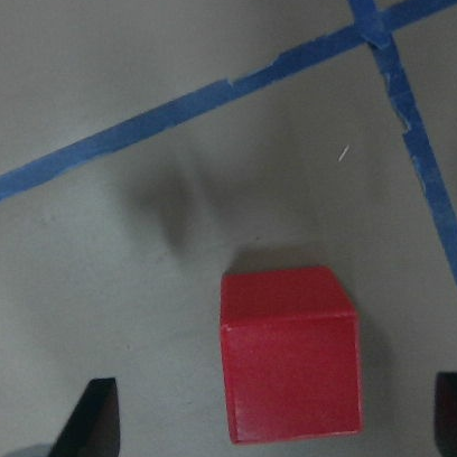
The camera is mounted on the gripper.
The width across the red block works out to 48 millimetres.
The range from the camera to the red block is 185 millimetres.
